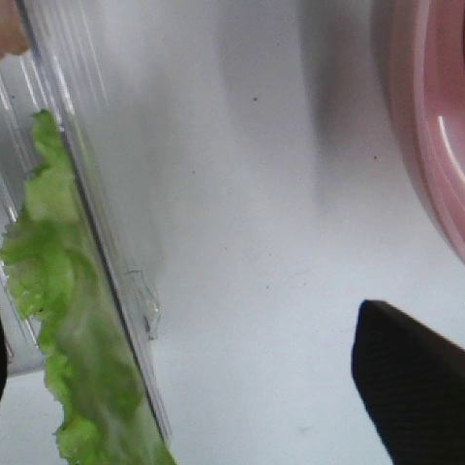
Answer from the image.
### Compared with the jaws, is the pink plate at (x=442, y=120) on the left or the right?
My answer: right.

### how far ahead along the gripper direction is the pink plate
That'd be 4.9 centimetres.

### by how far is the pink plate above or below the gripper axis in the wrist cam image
4.5 centimetres up.

